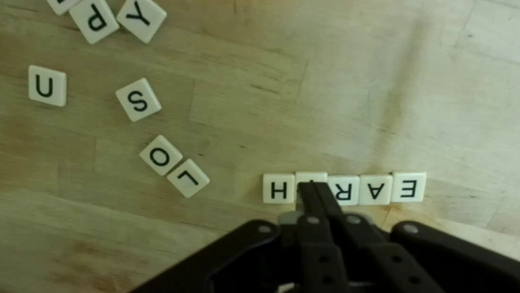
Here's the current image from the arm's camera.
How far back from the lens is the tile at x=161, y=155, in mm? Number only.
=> 202
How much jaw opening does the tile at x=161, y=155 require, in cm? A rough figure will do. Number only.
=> 2
